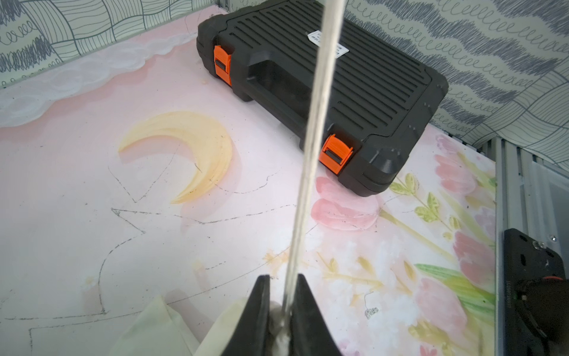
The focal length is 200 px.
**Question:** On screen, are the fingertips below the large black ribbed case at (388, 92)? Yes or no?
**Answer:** Yes.

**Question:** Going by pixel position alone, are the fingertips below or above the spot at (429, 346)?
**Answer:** The fingertips appear above the spot at (429, 346) in the 2D image.

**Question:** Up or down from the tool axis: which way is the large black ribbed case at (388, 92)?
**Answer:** It's up in the gripper's frame.

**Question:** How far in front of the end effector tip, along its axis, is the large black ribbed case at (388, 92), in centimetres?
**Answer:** Close to 26.0 cm.

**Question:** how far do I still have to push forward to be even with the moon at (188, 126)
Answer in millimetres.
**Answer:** About 244 mm.

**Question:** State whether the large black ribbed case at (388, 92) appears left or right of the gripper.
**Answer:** Should be right.

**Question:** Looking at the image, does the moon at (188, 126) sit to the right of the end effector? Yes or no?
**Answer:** No

